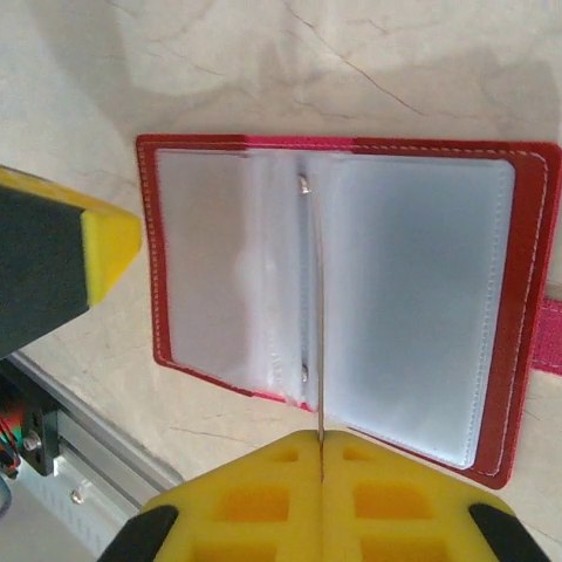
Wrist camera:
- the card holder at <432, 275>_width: 3.8 in.
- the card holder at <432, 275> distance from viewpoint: 5.2 in.
